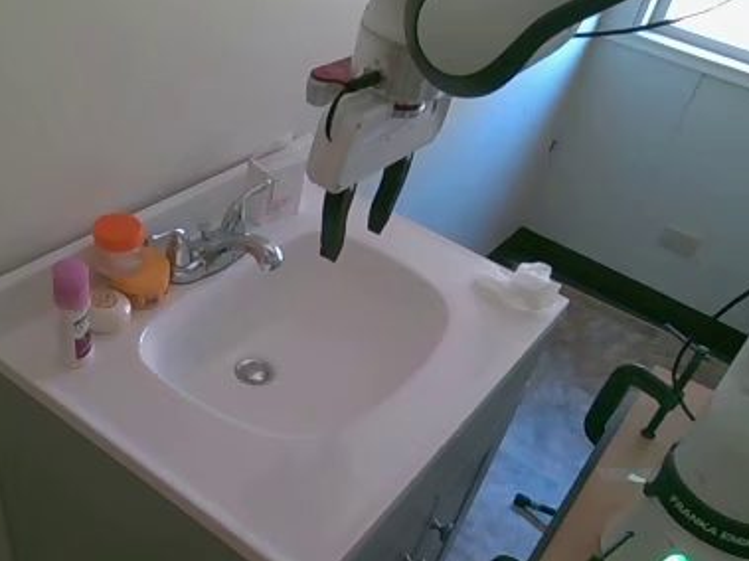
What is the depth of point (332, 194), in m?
0.750
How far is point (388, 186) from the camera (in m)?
0.827
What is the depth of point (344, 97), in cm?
66.2
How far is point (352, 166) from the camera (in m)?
0.703
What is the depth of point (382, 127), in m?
0.716
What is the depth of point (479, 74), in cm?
55.7
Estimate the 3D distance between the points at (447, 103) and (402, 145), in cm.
7.6
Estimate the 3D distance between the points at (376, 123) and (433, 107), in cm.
11.9
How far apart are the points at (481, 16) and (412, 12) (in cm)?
6.1
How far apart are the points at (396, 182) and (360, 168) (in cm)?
11.2
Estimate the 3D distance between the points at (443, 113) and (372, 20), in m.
0.162
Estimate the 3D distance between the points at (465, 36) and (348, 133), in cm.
14.8
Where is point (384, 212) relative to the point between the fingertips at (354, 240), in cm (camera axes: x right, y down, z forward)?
3.3, -3.1, 0.8
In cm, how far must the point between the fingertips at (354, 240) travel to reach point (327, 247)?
5.0
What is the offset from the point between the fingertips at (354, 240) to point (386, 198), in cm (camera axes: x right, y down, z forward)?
3.4, -4.4, -0.1
